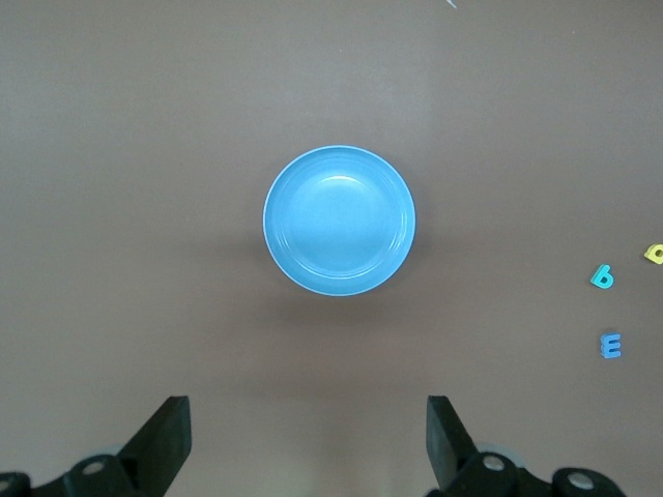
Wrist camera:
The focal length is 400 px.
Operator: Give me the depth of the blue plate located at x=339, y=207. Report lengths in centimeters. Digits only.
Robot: 53.5
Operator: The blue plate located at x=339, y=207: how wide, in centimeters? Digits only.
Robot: 19.5
